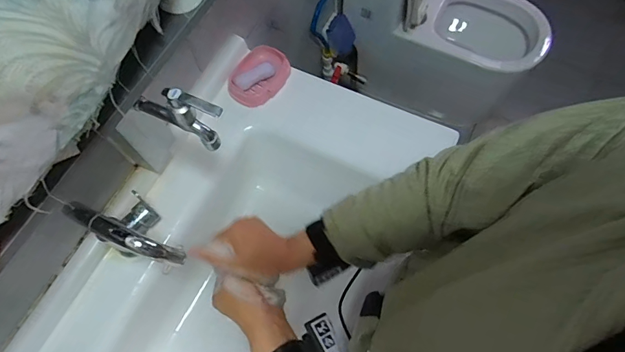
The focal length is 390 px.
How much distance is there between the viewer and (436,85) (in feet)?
5.042

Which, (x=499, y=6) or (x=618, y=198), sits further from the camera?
(x=499, y=6)

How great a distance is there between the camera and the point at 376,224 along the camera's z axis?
46.9 centimetres

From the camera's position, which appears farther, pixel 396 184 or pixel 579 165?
pixel 396 184

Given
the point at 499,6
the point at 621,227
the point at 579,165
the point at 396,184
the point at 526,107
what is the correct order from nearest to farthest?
the point at 621,227, the point at 579,165, the point at 396,184, the point at 499,6, the point at 526,107

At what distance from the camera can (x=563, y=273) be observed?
268 mm

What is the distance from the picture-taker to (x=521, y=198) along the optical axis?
0.356 meters

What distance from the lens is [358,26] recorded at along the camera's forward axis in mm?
1362

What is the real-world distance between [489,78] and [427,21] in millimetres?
355

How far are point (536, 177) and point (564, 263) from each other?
95 millimetres

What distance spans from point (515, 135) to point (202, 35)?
1.885 feet

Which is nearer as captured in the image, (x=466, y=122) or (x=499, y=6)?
(x=499, y=6)

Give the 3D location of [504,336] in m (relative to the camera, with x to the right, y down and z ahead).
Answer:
(0.139, 0.116, 0.283)

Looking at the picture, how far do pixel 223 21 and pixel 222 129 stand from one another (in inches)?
8.60

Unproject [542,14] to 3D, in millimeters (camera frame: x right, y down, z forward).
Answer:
(802, -563, 1368)

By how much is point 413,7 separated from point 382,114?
68.4cm

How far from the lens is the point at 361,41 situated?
142.1 cm

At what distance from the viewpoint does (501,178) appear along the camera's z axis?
1.289ft

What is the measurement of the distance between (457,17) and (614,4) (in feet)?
2.494

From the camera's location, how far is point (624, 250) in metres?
0.235

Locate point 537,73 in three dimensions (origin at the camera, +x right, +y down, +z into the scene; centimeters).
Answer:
(84.2, -38.4, 146.7)

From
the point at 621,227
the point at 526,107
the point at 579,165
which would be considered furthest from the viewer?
the point at 526,107

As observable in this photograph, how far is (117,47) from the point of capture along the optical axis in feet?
1.184
